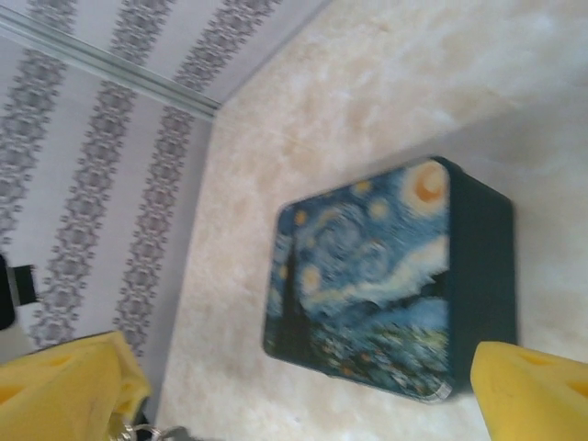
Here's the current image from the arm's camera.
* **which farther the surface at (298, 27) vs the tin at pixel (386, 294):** the surface at (298, 27)
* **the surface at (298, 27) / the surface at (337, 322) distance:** 51.3 cm
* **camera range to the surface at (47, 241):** 66.9 cm
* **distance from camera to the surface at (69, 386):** 7.5 cm
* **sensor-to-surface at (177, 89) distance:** 82.4 cm
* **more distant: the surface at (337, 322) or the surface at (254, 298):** the surface at (254, 298)
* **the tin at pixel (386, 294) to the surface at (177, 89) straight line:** 77.8 cm
